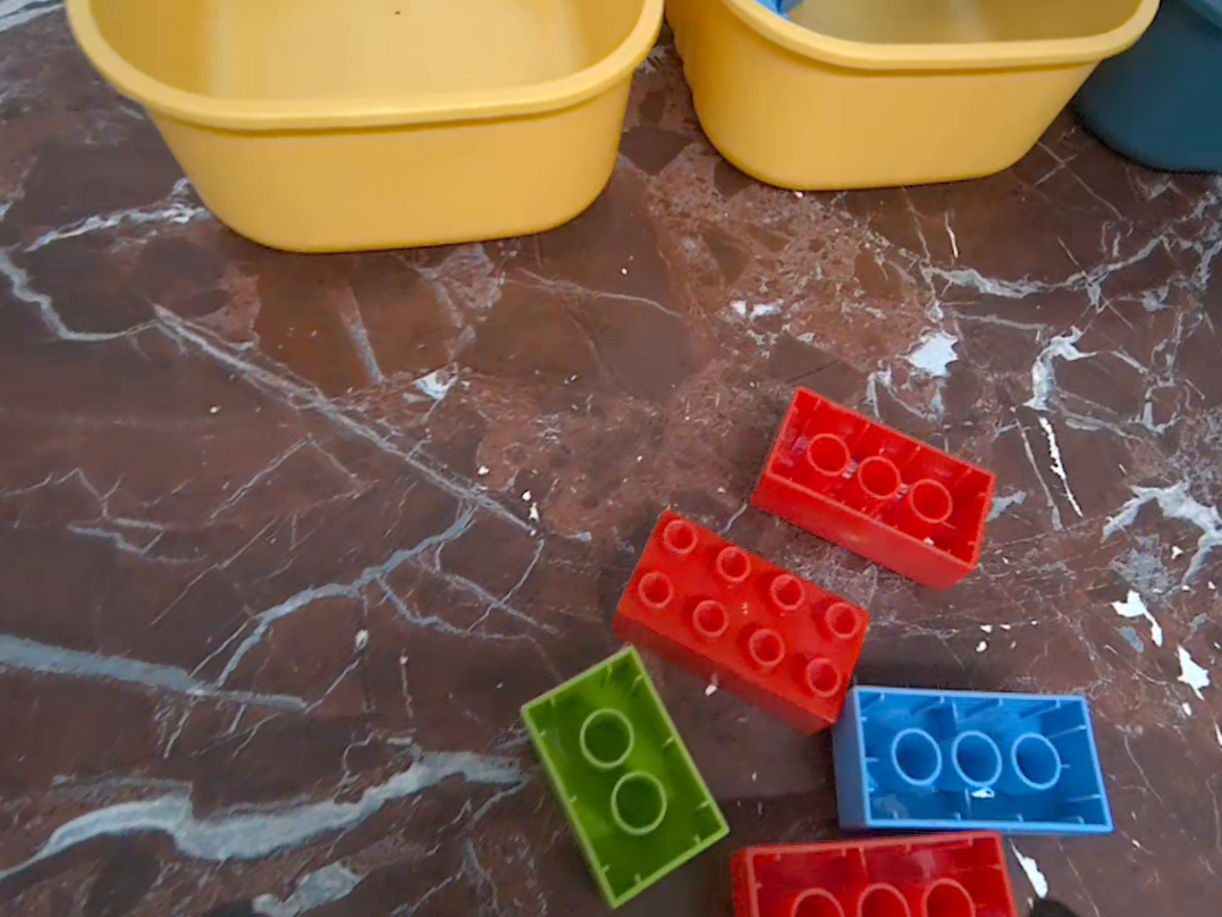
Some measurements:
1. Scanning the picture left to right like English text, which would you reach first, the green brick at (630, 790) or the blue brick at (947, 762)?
the green brick
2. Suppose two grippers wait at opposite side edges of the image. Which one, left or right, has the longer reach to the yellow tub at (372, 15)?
right
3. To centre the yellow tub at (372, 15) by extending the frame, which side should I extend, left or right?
left
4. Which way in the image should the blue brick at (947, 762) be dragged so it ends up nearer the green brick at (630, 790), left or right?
left
